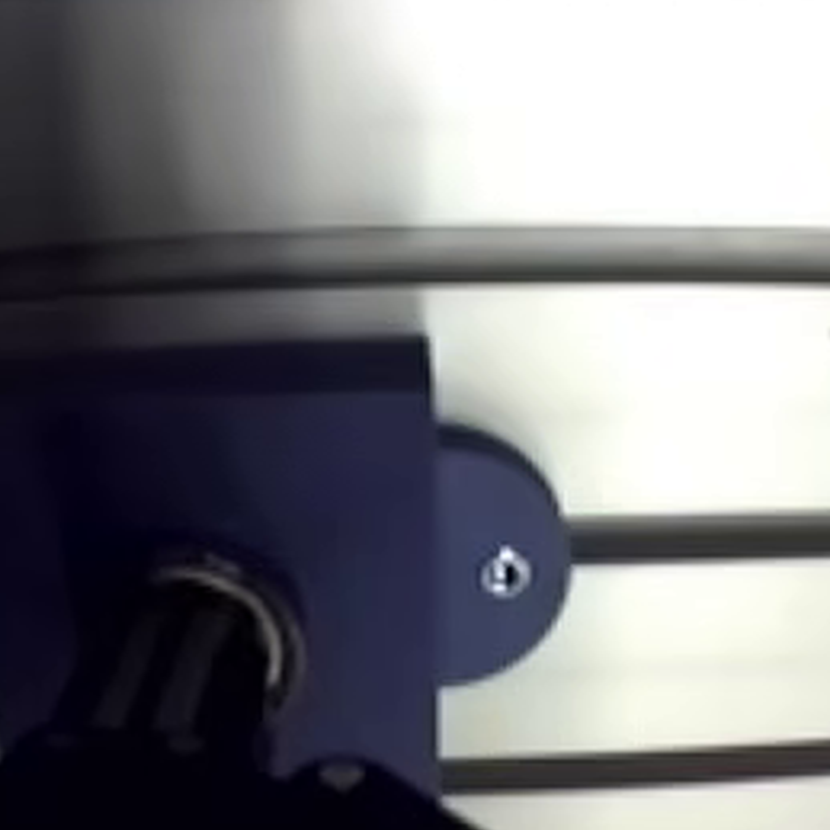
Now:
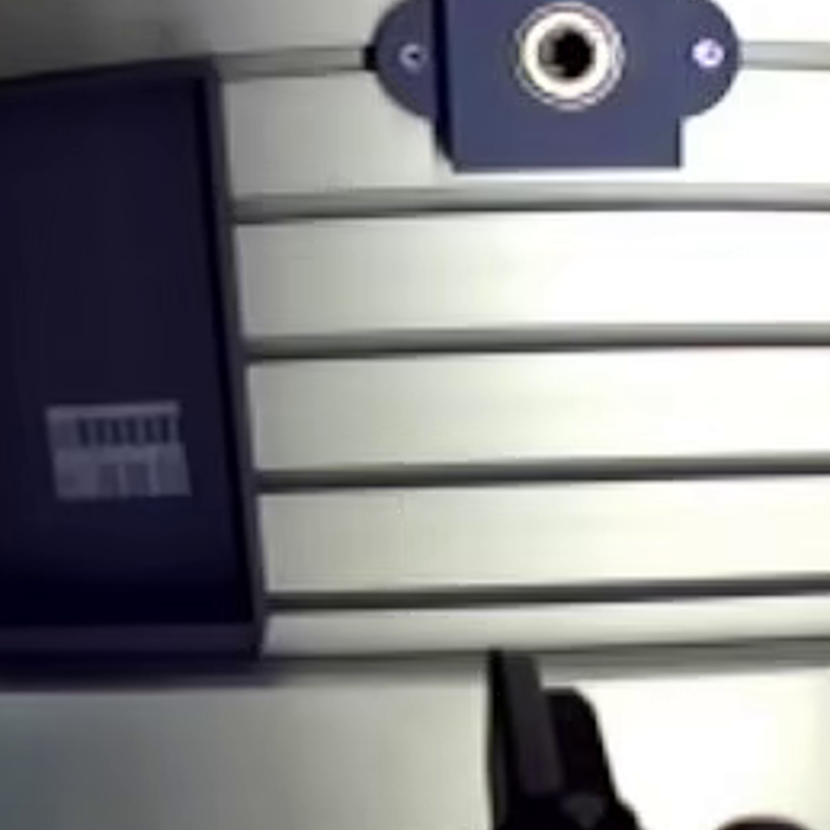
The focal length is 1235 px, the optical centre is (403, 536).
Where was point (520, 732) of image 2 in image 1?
moved
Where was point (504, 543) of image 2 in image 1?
out of view
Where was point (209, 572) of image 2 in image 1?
out of view
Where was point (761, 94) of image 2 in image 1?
[605, 610]
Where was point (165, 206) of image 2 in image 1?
out of view
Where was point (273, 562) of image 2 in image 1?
out of view
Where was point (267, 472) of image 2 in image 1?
out of view
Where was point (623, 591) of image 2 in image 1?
out of view
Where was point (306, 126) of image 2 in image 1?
out of view
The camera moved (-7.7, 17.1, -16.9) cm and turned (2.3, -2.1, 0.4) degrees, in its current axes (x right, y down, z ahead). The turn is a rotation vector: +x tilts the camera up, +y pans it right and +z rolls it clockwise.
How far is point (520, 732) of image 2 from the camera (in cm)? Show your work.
In image 1: it moved, so can't triangulate
Depth by eye ≈ 14.2 cm
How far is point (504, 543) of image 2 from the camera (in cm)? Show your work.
In image 1: out of view, so can't triangulate
Depth by eye ≈ 45.6 cm
